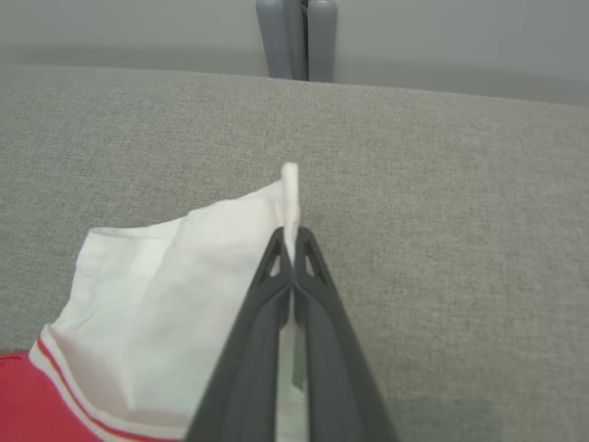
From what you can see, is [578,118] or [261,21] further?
[261,21]

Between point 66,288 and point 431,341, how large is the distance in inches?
6.90

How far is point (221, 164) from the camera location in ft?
0.575

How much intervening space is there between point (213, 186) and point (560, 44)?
1.555ft

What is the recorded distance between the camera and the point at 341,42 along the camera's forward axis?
0.435m

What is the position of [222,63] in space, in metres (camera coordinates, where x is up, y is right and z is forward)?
(0.259, -0.119, 0.501)

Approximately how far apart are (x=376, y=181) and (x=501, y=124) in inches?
3.51

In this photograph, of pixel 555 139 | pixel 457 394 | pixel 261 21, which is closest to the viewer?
pixel 457 394

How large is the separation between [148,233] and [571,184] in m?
0.224

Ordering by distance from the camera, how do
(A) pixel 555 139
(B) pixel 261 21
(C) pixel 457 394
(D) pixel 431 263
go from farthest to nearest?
1. (B) pixel 261 21
2. (A) pixel 555 139
3. (D) pixel 431 263
4. (C) pixel 457 394

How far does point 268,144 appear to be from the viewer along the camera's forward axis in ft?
0.591

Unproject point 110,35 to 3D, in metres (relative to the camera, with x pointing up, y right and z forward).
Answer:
(0.302, -0.299, 0.487)

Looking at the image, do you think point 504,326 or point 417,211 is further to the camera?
point 417,211

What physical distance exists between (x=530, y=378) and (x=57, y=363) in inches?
7.73

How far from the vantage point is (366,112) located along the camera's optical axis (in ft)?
0.620

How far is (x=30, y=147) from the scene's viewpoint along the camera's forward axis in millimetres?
190

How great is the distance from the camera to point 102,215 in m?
0.165

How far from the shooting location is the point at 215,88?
8.10 inches

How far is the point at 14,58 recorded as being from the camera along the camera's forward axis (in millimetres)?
560

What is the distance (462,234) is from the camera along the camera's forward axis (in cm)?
15.1

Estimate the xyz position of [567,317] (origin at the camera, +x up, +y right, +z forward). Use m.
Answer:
(-0.043, 0.123, 0.134)

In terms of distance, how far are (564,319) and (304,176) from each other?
13.9 centimetres
